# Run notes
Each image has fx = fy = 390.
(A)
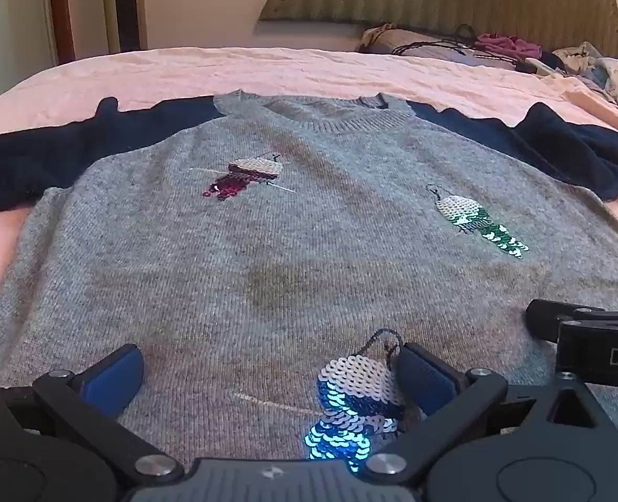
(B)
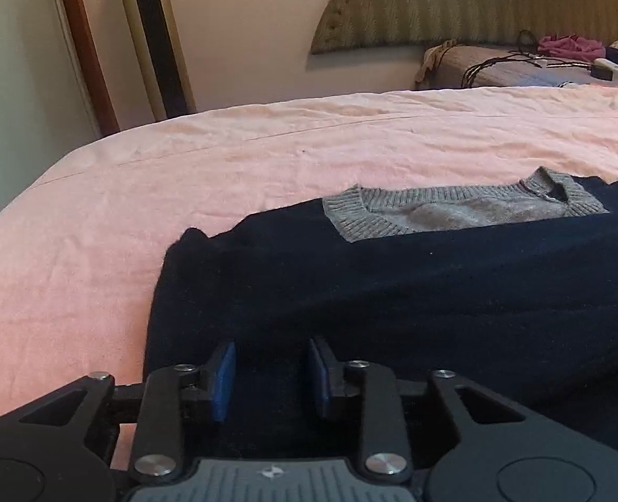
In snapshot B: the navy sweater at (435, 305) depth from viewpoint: 0.156 m
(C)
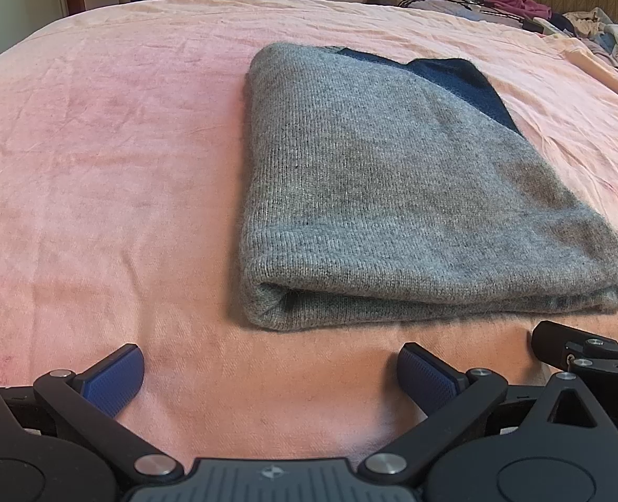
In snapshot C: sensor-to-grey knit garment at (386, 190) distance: 0.178 m
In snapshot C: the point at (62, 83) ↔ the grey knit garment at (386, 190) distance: 0.342 m
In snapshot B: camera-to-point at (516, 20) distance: 1.099 m
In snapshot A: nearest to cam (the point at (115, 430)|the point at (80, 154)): the point at (115, 430)
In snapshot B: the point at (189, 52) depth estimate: 1.117 m
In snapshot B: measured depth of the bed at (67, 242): 0.279 m
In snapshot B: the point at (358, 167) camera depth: 0.327 m
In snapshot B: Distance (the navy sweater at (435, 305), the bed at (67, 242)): 0.280 m
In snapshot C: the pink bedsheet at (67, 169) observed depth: 0.214 m
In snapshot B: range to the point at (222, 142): 0.430 m
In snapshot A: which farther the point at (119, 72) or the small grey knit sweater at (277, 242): the point at (119, 72)
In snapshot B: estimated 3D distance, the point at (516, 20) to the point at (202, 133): 1.297 m
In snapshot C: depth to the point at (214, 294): 0.161 m
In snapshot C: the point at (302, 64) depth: 0.229 m
